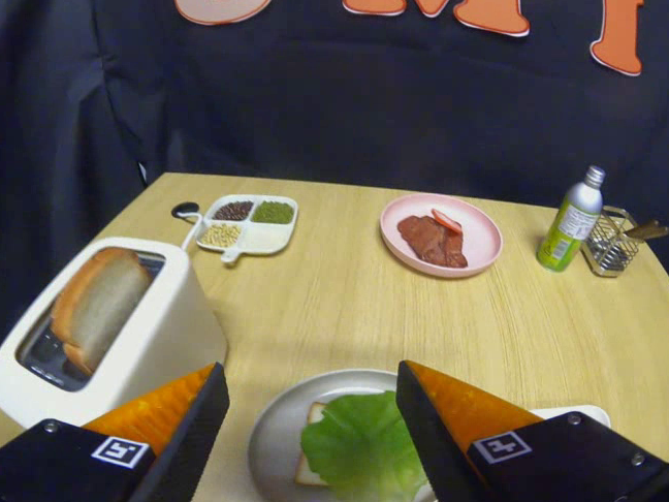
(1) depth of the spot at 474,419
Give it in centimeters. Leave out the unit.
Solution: 8.9
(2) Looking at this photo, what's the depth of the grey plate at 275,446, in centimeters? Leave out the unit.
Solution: 26.0
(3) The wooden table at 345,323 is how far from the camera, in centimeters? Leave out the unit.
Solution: 40.4
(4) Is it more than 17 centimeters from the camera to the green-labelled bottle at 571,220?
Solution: Yes.
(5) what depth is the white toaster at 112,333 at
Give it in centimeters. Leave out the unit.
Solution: 18.4
